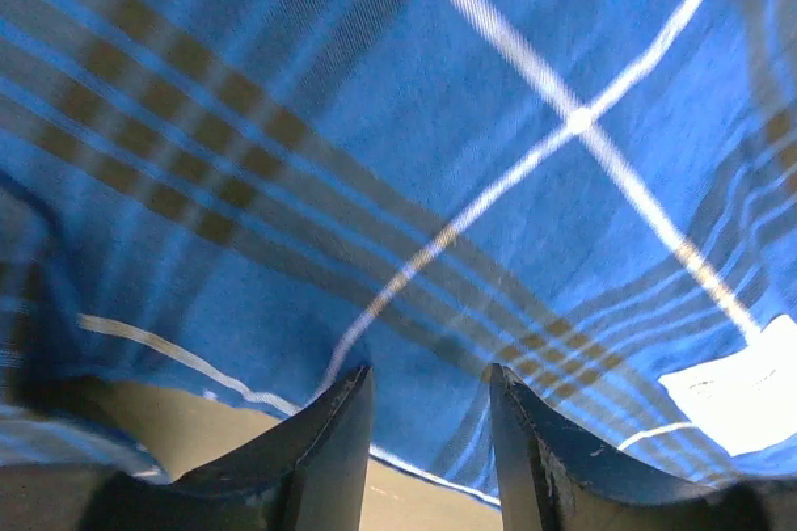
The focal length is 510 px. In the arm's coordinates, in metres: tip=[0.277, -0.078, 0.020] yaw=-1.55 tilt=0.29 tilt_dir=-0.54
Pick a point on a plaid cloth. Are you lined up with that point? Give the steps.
Plaid cloth: pixel (264, 196)
Where the gripper would land: (427, 373)
Gap right in the picture ≈ -0.036 m
Gap up in the picture ≈ 0.059 m
Picture right, in the arm's axes = (cos(yaw), sin(yaw)) = (cos(-1.55), sin(-1.55)) = (0.021, -1.000)
Picture up, in the arm's axes = (-sin(yaw), cos(yaw)) = (1.000, 0.021)
Move = gap right × picture right + gap up × picture up = -0.036 × (0.021, -1.000) + 0.059 × (1.000, 0.021) = (0.058, 0.037) m
Target = tip + move = (0.277, -0.078) + (0.058, 0.037) = (0.335, -0.041) m
Distance to move = √(0.058² + 0.037²) = 0.069 m
Lined up (within 0.02 m)? 0.069 ≥ 0.02, so no
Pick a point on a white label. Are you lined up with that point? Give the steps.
White label: pixel (750, 399)
Where the gripper would land: (427, 373)
Gap right in the picture ≈ 0.116 m
Gap up in the picture ≈ -0.030 m
Picture right, in the arm's axes = (cos(yaw), sin(yaw)) = (cos(-1.55), sin(-1.55)) = (0.021, -1.000)
Picture up, in the arm's axes = (-sin(yaw), cos(yaw)) = (1.000, 0.021)
Move = gap right × picture right + gap up × picture up = 0.116 × (0.021, -1.000) + (-0.030) × (1.000, 0.021) = (-0.028, -0.117) m
Target = tip + move = (0.277, -0.078) + (-0.028, -0.117) = (0.249, -0.195) m
Distance to move = √((-0.028)² + (-0.117)²) = 0.120 m
Lined up (within 0.02 m)? 0.120 ≥ 0.02, so no
